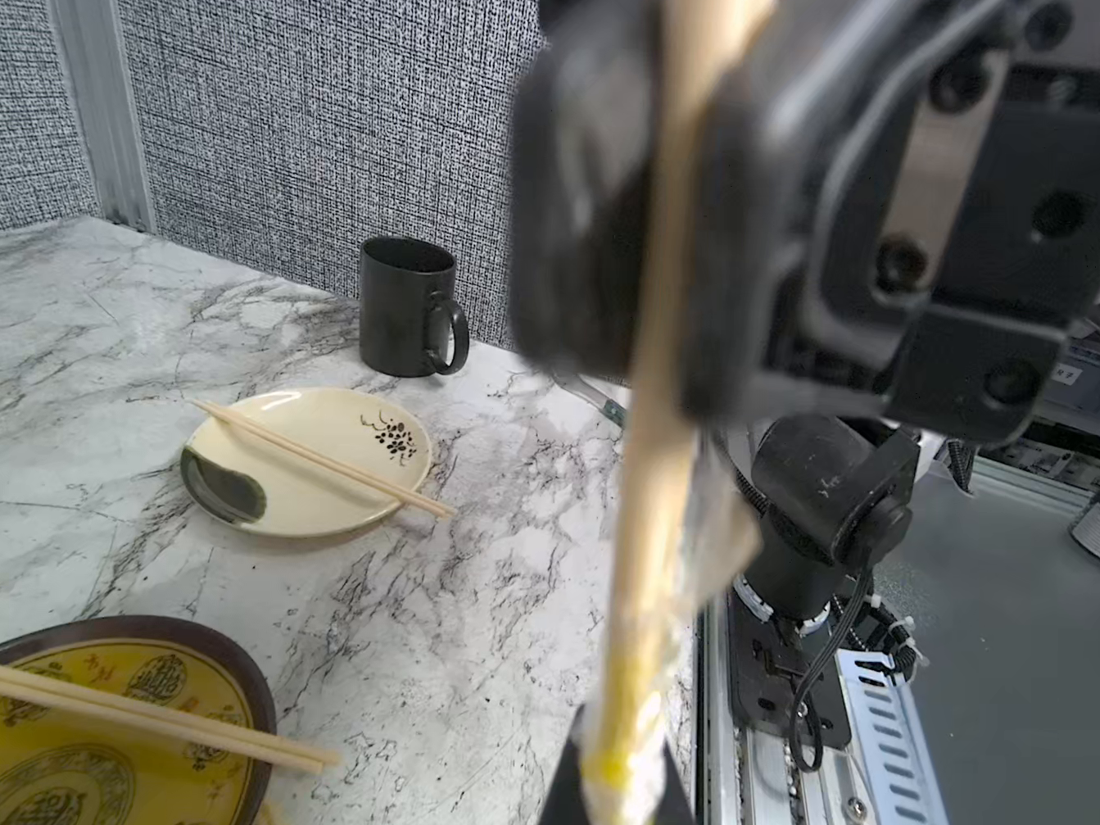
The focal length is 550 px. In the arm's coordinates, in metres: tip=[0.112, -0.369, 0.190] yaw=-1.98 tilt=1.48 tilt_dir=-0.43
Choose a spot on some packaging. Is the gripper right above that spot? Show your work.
Packaging: pixel (639, 717)
Spot straight below the gripper: below the image
Gap right in the image ~ -0.006 m
Gap up in the image ~ -0.019 m (measured parallel to the ground, though from here the point appears above the landing spot)
Image right, in the arm's axes = (cos(yaw), sin(yaw)) = (cos(-1.98), sin(-1.98)) = (-0.398, -0.917)
Image up, in the arm's axes = (-sin(yaw), cos(yaw)) = (0.917, -0.398)
Move = gap right * image right + gap up * image up = -0.006 * (-0.398, -0.917) + (-0.019) * (0.917, -0.398) = (-0.015, 0.013) m
Target = tip + move = (0.112, -0.369) + (-0.015, 0.013) = (0.097, -0.356) m
Length of the move = sqrt((-0.015)**2 + 0.013**2) = 0.01985 m
Lined up (within 0.02 m)? 0.01985 < 0.02, so yes
